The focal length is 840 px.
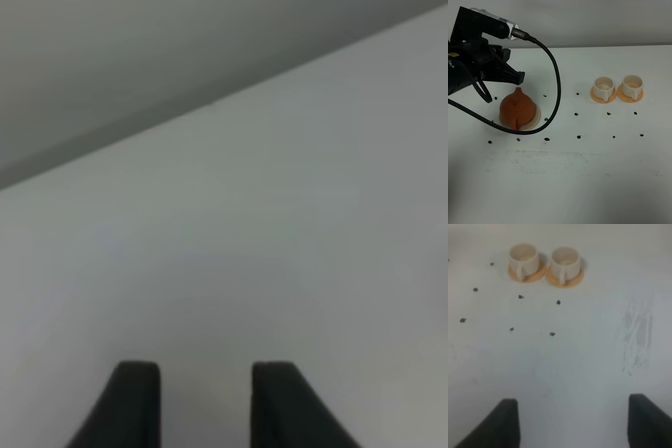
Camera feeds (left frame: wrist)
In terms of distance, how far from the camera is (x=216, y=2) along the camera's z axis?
52.0 centimetres

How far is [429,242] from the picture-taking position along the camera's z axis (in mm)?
421

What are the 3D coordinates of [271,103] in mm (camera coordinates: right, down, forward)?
(28, -71, 491)

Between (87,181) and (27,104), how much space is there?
0.266ft

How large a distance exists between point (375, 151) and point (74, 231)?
0.169 metres

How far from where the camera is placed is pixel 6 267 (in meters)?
0.441

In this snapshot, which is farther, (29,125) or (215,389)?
(29,125)

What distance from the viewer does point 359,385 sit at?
377mm

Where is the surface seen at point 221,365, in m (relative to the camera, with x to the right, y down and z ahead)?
(-0.001, 0.065, 0.392)

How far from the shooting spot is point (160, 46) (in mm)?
528

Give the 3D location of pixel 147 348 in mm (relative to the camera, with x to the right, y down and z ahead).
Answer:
(-36, 59, 402)

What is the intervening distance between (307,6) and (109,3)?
14.5 cm

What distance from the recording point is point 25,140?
53.9 centimetres

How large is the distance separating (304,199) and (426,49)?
0.135 m

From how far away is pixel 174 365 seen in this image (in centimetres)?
39.5

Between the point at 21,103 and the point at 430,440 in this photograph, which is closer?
the point at 430,440

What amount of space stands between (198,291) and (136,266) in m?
0.037

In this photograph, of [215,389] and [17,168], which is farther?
[17,168]

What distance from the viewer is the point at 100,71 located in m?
0.521

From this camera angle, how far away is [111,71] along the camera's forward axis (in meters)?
0.525

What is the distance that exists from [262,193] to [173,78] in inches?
5.60
